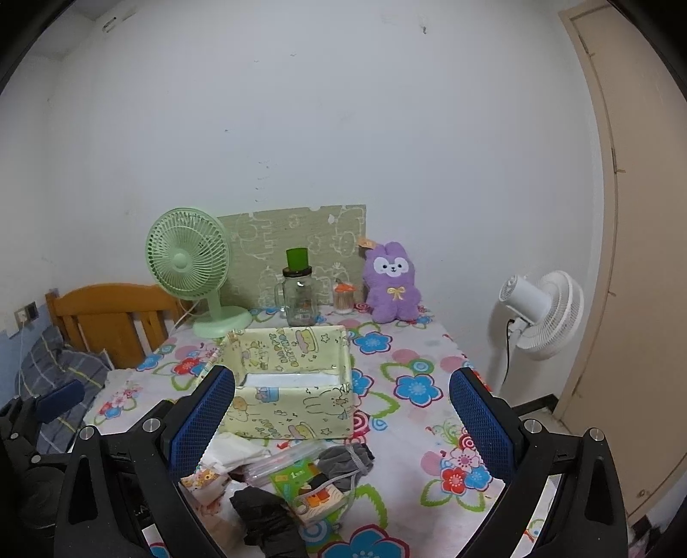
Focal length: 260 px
If I drew a straight line from the spot at <267, 239> to the white wall near <344, 129>, how long would it be (cm)? 38
Give me the range from the camera to the spot at <540, 267>. Measure in cm. 78
